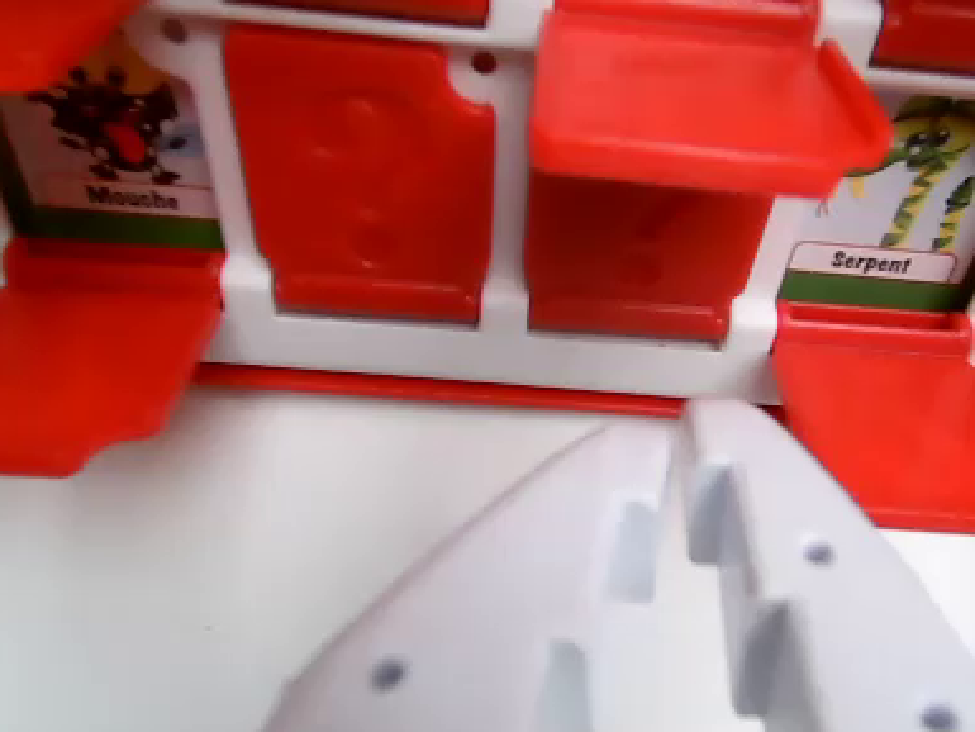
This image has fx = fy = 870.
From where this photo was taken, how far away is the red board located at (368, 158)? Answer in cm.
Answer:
about 9.5 cm
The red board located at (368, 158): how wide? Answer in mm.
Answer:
about 27 mm
